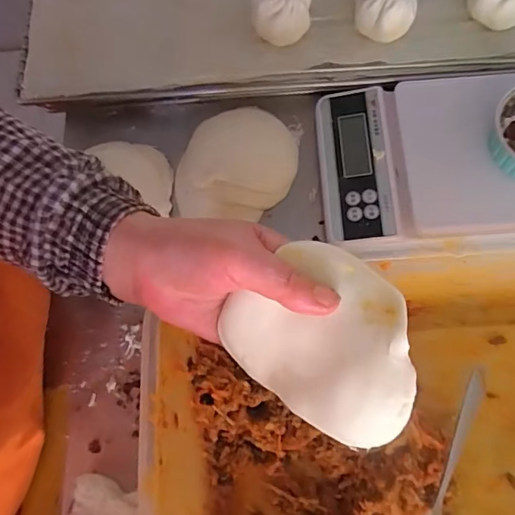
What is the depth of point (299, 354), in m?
0.22
